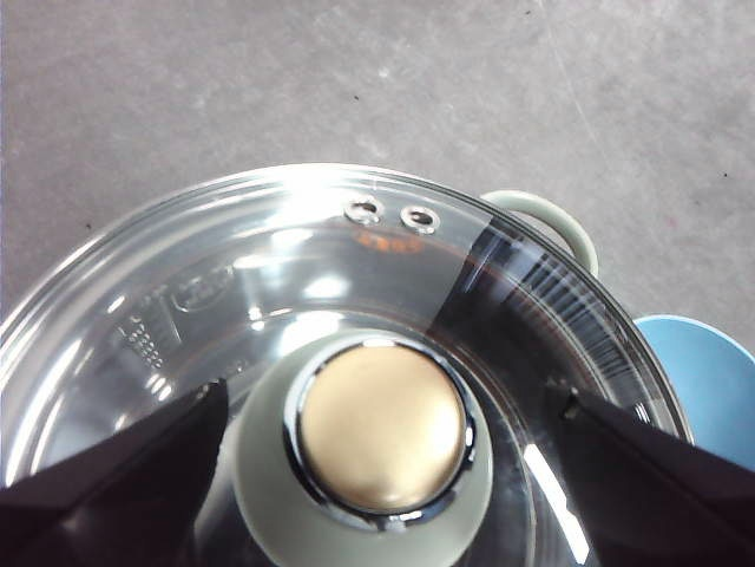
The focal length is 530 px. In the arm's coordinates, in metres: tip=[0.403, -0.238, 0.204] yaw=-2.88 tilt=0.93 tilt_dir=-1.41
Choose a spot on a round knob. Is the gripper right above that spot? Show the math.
Round knob: pixel (378, 431)
Spot straight below the gripper: (385, 393)
Gap right in the image ≈ -0.003 m
Gap up in the image ≈ -0.010 m
Image right, in the arm's axes = (cos(yaw), sin(yaw)) = (cos(-2.88), sin(-2.88)) = (-0.966, -0.259)
Image up, in the arm's axes = (-sin(yaw), cos(yaw)) = (0.259, -0.966)
Move = gap right × image right + gap up × image up = -0.003 × (-0.966, -0.259) + (-0.010) × (0.259, -0.966) = (0.000, 0.010) m
New position = tip + move = (0.403, -0.238) + (0.000, 0.010) = (0.403, -0.228) m
Length of the move = √(0.000² + 0.010²) = 0.010 m
Lined up (within 0.02 m)? 0.010 < 0.02, so yes
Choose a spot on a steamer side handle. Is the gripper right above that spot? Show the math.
Steamer side handle: pixel (555, 217)
Spot straight below the gripper: (385, 393)
Gap right in the image ≈ 0.091 m
Gap up in the image ≈ 0.119 m
Image right, in the arm's axes = (cos(yaw), sin(yaw)) = (cos(-2.88), sin(-2.88)) = (-0.966, -0.259)
Image up, in the arm's axes = (-sin(yaw), cos(yaw)) = (0.259, -0.966)
Move = gap right × image right + gap up × image up = 0.091 × (-0.966, -0.259) + 0.119 × (0.259, -0.966) = (-0.057, -0.139) m
New position = tip + move = (0.403, -0.238) + (-0.057, -0.139) = (0.346, -0.377) m
Length of the move = √((-0.057)² + (-0.139)²) = 0.150 m
Lined up (within 0.02 m)? 0.150 ≥ 0.02, so no
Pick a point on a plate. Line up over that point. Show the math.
Plate: pixel (709, 366)
Spot straight below the gripper: (385, 393)
Gap right in the image ≈ 0.215 m
Gap up in the image ≈ 0.083 m
Image right, in the arm's axes = (cos(yaw), sin(yaw)) = (cos(-2.88), sin(-2.88)) = (-0.966, -0.259)
Image up, in the arm's axes = (-sin(yaw), cos(yaw)) = (0.259, -0.966)
Move = gap right × image right + gap up × image up = 0.215 × (-0.966, -0.259) + 0.083 × (0.259, -0.966) = (-0.186, -0.136) m
New position = tip + move = (0.403, -0.238) + (-0.186, -0.136) = (0.217, -0.374) m
Length of the move = √((-0.186)² + (-0.136)²) = 0.230 m
Lined up already (within 0.02 m)? 0.230 ≥ 0.02, so no
